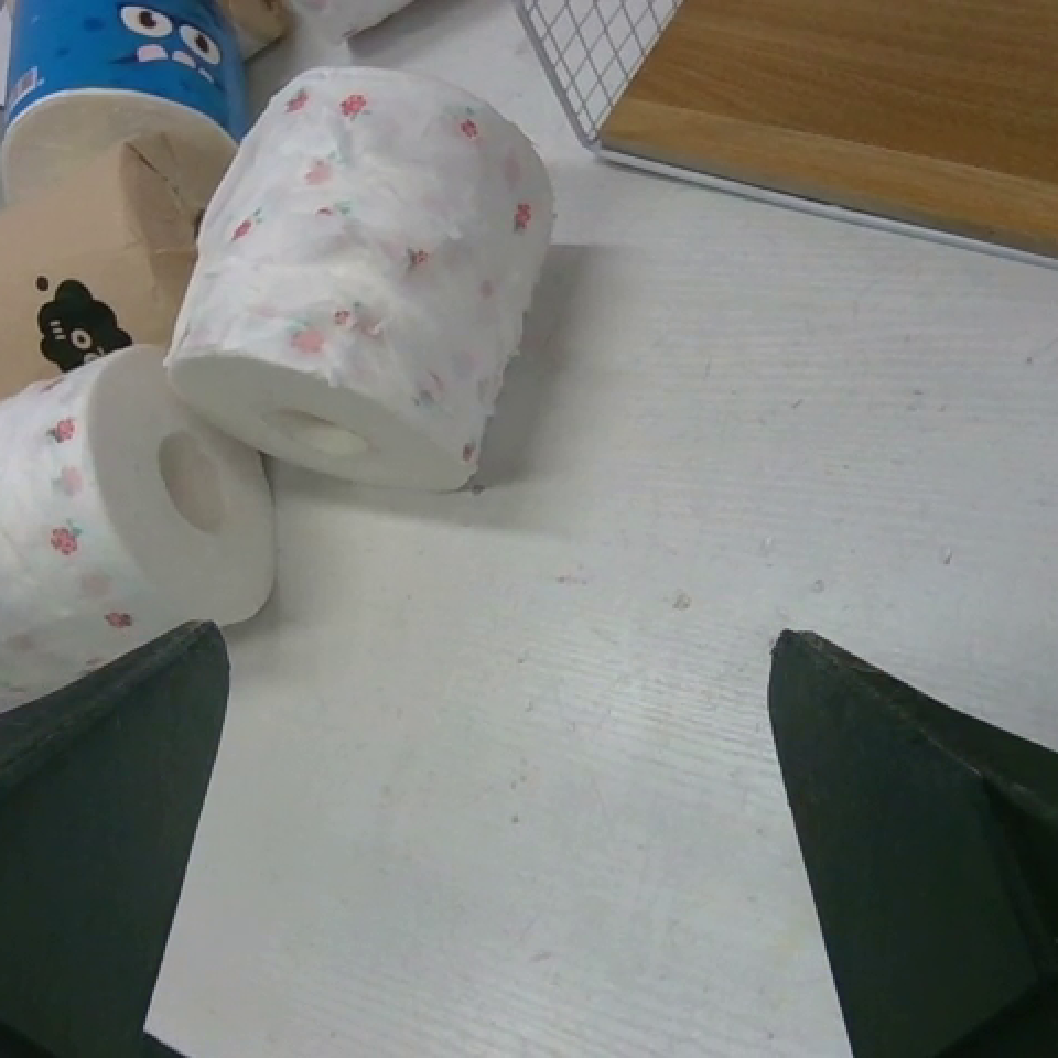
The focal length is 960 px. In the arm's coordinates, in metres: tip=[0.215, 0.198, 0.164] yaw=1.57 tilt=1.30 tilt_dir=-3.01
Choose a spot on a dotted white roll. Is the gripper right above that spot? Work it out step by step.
Dotted white roll: pixel (78, 538)
Going straight down, the gripper lands at: (740, 781)
Gap right in the image ≈ -0.193 m
Gap up in the image ≈ 0.079 m
Image right, in the arm's axes = (cos(yaw), sin(yaw)) = (cos(1.57), sin(1.57)) = (0.001, 1.000)
Image up, in the arm's axes = (-sin(yaw), cos(yaw)) = (-1.000, 0.001)
Move = gap right × image right + gap up × image up = -0.193 × (0.001, 1.000) + 0.079 × (-1.000, 0.001) = (-0.079, -0.193) m
New position = tip + move = (0.215, 0.198) + (-0.079, -0.193) = (0.136, 0.005) m
Distance to move = √((-0.079)² + (-0.193)²) = 0.209 m
Lined up (within 0.02 m)? 0.209 ≥ 0.02, so no
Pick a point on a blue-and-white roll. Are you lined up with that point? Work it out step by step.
Blue-and-white roll: pixel (122, 67)
Going straight down, the gripper lands at: (740, 781)
Gap right in the image ≈ -0.213 m
Gap up in the image ≈ 0.295 m
Image right, in the arm's axes = (cos(yaw), sin(yaw)) = (cos(1.57), sin(1.57)) = (0.001, 1.000)
Image up, in the arm's axes = (-sin(yaw), cos(yaw)) = (-1.000, 0.001)
Move = gap right × image right + gap up × image up = -0.213 × (0.001, 1.000) + 0.295 × (-1.000, 0.001) = (-0.295, -0.213) m
New position = tip + move = (0.215, 0.198) + (-0.295, -0.213) = (-0.080, -0.015) m
Distance to move = √((-0.295)² + (-0.213)²) = 0.364 m
Lined up (within 0.02 m)? 0.364 ≥ 0.02, so no
